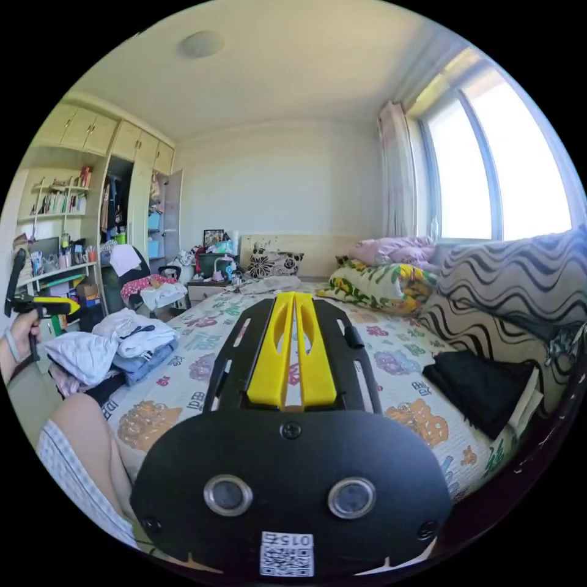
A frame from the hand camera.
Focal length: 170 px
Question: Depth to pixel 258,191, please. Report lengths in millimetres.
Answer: 1991 millimetres

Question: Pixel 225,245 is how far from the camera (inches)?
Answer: 76.0 inches

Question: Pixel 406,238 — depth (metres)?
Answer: 1.101 metres

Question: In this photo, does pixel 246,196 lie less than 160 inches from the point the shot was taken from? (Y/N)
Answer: Y

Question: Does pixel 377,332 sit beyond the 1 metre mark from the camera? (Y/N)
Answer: N

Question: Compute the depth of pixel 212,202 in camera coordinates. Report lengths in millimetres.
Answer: 2055 millimetres

